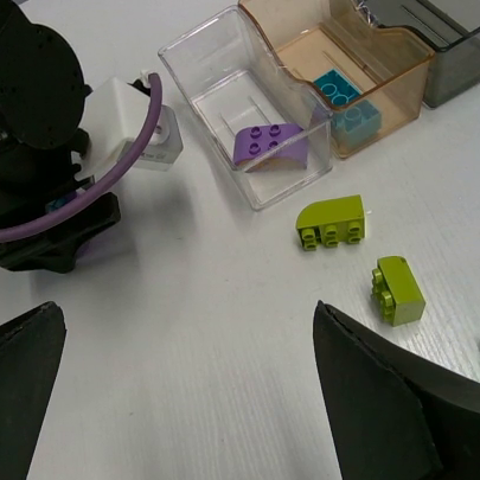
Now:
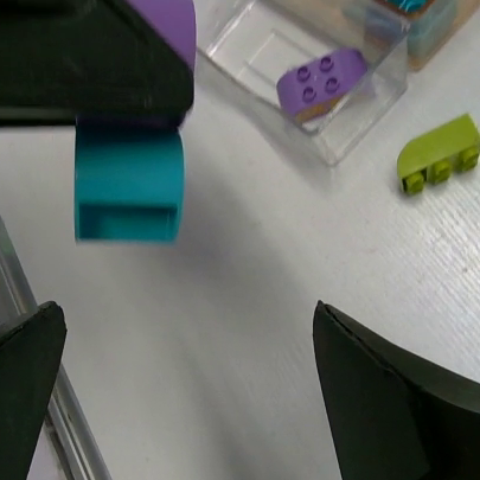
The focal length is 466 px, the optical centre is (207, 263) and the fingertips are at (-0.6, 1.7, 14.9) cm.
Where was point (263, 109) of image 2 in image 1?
[218, 150]
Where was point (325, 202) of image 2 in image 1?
[241, 237]
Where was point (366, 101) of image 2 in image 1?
[298, 170]
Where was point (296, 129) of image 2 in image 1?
[237, 172]
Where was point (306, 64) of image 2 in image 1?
[260, 126]
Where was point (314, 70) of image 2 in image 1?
[265, 132]
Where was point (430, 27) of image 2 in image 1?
[358, 127]
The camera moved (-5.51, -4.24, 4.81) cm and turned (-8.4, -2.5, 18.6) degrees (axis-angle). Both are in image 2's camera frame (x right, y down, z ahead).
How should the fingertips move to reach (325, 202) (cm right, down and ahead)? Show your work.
In image 1: (241, 237)
Lens distortion: small
Without the rotation = (241, 237) rotated by (8.4, 2.5, -18.6) degrees = (241, 155)
Parallax in x = 241 - 325 = -84 px
Pixels from centre = 241 - 207 = 34 px
Depth = (focal length · move right - pixels from centre · move ahead) / parallax = (466 · (-5.51) - 34 · 4.81) / (-84) = (-2567.66 - 163.54) / (-84) = -2731.2 / (-84) = 32.5 cm
Right of the camera = (x - centre x) · depth / focal length = (325 - 207) · 32.5 / 466 = 8.2 cm
Down from the camera = (y - centre y) · depth / focal length = (202 - 263) · 32.5 / 466 = -4.3 cm
From the fingertips = (right, down, depth) - fingertips = (8.2, -4.3, 32.5) - (-0.6, 1.7, 14.9) = (8.8, -6.0, 17.6) cm
If I closed now, would that point be between the fingertips? no
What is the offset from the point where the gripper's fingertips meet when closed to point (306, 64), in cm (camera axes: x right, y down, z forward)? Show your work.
In image 1: (260, 126)
Lens distortion: small
Without the rotation = (260, 126) rotated by (8.4, 2.5, -18.6) degrees = (223, 34)
Parallax in x = 223 - 306 = -83 px
Pixels from centre = 223 - 207 = 16 px
Depth = (focal length · move right - pixels from centre · move ahead) / parallax = (466 · (-5.51) - 16 · 4.81) / (-83) = (-2567.66 - 76.96) / (-83) = -2644.62 / (-83) = 31.9 cm
Right of the camera = (x - centre x) · depth / focal length = (306 - 207) · 31.9 / 466 = 6.8 cm
Down from the camera = (y - centre y) · depth / focal length = (64 - 263) · 31.9 / 466 = -13.6 cm
From the fingertips = (right, down, depth) - fingertips = (6.8, -13.6, 31.9) - (-0.6, 1.7, 14.9) = (7.4, -15.3, 17.0) cm
If I closed now, would that point be between the fingertips? no
